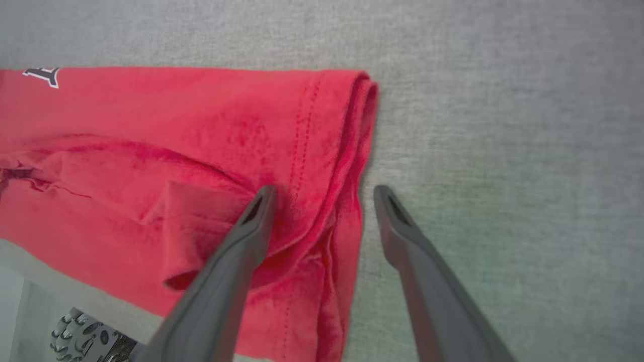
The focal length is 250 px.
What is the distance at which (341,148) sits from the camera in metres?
0.10

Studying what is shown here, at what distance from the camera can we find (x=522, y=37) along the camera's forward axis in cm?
9.3

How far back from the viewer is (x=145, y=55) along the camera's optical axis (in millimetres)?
146

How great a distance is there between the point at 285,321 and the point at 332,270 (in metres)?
0.03

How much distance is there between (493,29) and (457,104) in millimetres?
34

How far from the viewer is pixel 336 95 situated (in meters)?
0.10

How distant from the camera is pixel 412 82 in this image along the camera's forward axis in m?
0.10

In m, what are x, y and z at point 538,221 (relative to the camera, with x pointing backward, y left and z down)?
(-0.088, -0.080, 0.016)

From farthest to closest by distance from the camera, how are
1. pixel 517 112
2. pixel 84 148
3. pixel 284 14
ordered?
pixel 84 148, pixel 284 14, pixel 517 112

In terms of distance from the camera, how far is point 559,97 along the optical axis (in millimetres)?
89

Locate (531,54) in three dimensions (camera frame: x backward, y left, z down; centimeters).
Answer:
(-9.2, -8.2, -4.9)

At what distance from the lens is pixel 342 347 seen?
0.366ft

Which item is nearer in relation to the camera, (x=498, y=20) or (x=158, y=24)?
(x=498, y=20)

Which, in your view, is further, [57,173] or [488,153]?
[57,173]

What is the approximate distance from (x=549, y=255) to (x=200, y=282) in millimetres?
117

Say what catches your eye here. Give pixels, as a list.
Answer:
- loose wrinkle (201, 221)

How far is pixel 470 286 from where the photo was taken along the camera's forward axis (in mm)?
94
